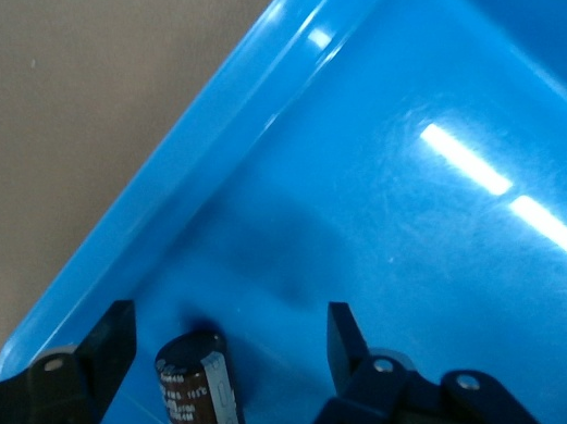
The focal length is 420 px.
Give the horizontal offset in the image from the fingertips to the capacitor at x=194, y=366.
1.3cm left
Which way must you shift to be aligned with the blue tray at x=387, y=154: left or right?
right
